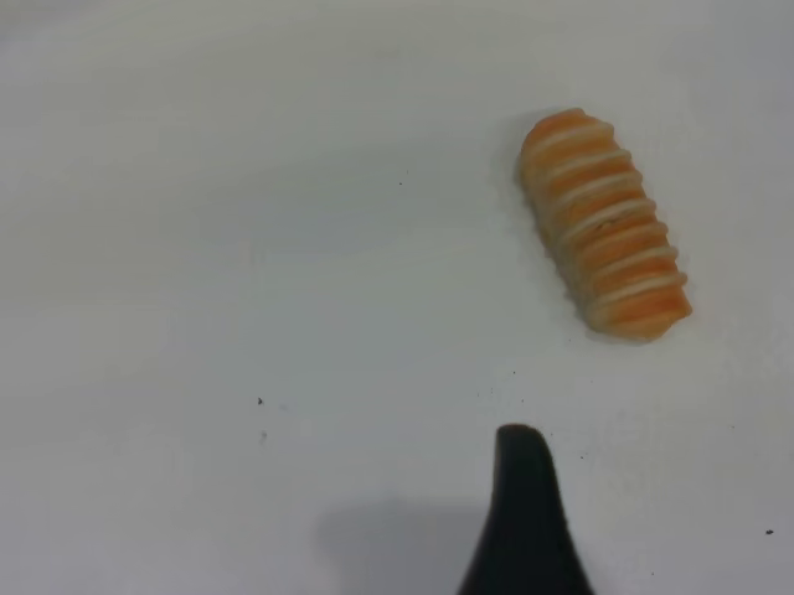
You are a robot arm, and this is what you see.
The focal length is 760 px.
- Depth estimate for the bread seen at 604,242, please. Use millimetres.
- 430 mm or so.
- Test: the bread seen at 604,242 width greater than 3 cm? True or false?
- true
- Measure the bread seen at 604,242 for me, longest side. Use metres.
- Estimated 0.147 m.
